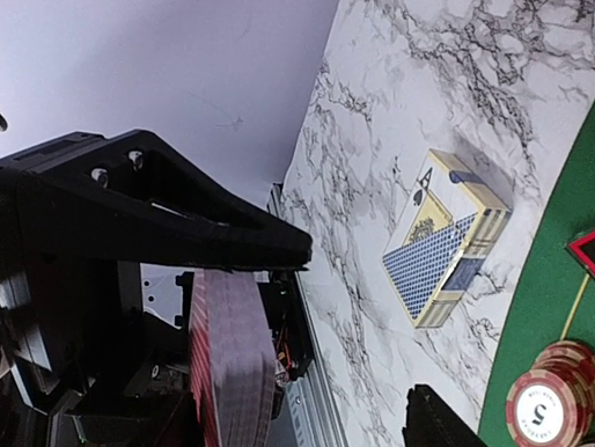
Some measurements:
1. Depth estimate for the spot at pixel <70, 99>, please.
49.7 centimetres
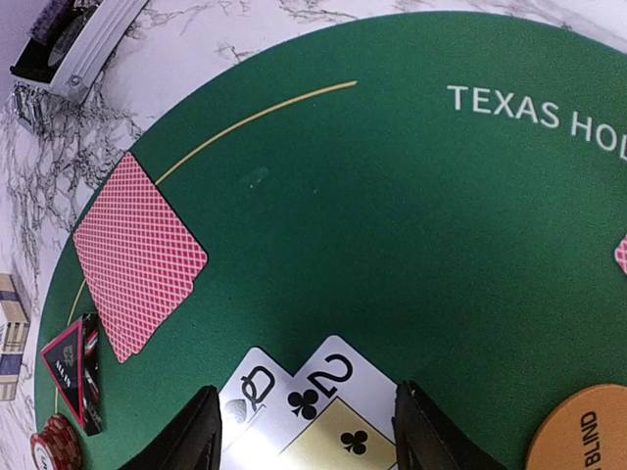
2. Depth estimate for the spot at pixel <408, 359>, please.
9.8 centimetres
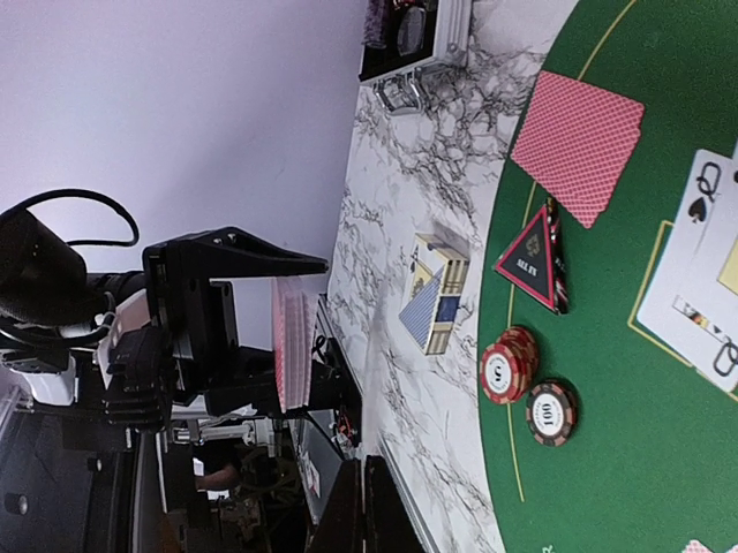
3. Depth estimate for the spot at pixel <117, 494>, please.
372.4 centimetres
